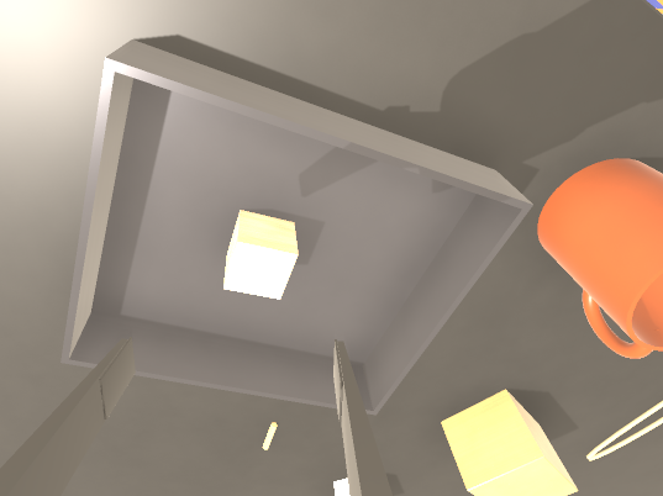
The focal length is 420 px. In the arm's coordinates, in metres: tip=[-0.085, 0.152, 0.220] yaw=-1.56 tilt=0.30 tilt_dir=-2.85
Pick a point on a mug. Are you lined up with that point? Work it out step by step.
Mug: at (626, 251)
Where the gripper would land: (244, 186)
Error right in the image: about 0.214 m
Error up in the image: about -0.011 m
Image right, in the arm's axes = (cos(yaw), sin(yaw)) = (cos(-1.56), sin(-1.56)) = (0.011, -1.000)
Image up, in the arm's axes = (-sin(yaw), cos(yaw)) = (1.000, 0.011)
Move = error right * image right + error up * image up = 0.214 * (0.011, -1.000) + (-0.011) * (1.000, 0.011) = (-0.009, -0.214) m
Target = tip + move = (-0.085, 0.152) + (-0.009, -0.214) = (-0.094, -0.062) m
Distance to move = sqrt((-0.009)^2 + (-0.214)^2) = 0.214 m
Lined up (within 0.02 m)? 0.214 >= 0.02, so no
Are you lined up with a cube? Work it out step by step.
Cube: at (261, 256)
Where the gripper would land: (244, 186)
Error right in the image: about 0.010 m
Error up in the image: about -0.027 m
Image right, in the arm's axes = (cos(yaw), sin(yaw)) = (cos(-1.56), sin(-1.56)) = (0.011, -1.000)
Image up, in the arm's axes = (-sin(yaw), cos(yaw)) = (1.000, 0.011)
Move = error right * image right + error up * image up = 0.010 * (0.011, -1.000) + (-0.027) * (1.000, 0.011) = (-0.027, -0.010) m
Target = tip + move = (-0.085, 0.152) + (-0.027, -0.010) = (-0.112, 0.142) m
Distance to move = sqrt((-0.027)^2 + (-0.010)^2) = 0.029 m
Lined up (within 0.02 m)? 0.029 >= 0.02, so no
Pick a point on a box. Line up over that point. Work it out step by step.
Box: at (506, 455)
Where the gripper would land: (244, 186)
Error right in the image: about 0.217 m
Error up in the image: about -0.247 m
Image right, in the arm's axes = (cos(yaw), sin(yaw)) = (cos(-1.56), sin(-1.56)) = (0.011, -1.000)
Image up, in the arm's axes = (-sin(yaw), cos(yaw)) = (1.000, 0.011)
Move = error right * image right + error up * image up = 0.217 * (0.011, -1.000) + (-0.247) * (1.000, 0.011) = (-0.245, -0.220) m
Target = tip + move = (-0.085, 0.152) + (-0.245, -0.220) = (-0.330, -0.068) m
Distance to move = sqrt((-0.245)^2 + (-0.220)^2) = 0.329 m
Lined up before the move (within 0.02 m)? 0.329 >= 0.02, so no
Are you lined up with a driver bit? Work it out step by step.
Driver bit: at (269, 436)
Where the gripper would land: (244, 186)
Error right in the image: about 0.009 m
Error up in the image: about -0.272 m
Image right, in the arm's axes = (cos(yaw), sin(yaw)) = (cos(-1.56), sin(-1.56)) = (0.011, -1.000)
Image up, in the arm's axes = (-sin(yaw), cos(yaw)) = (1.000, 0.011)
Move = error right * image right + error up * image up = 0.009 * (0.011, -1.000) + (-0.272) * (1.000, 0.011) = (-0.272, -0.012) m
Target = tip + move = (-0.085, 0.152) + (-0.272, -0.012) = (-0.357, 0.140) m
Distance to move = sqrt((-0.272)^2 + (-0.012)^2) = 0.272 m
Lined up (within 0.02 m)? 0.272 >= 0.02, so no
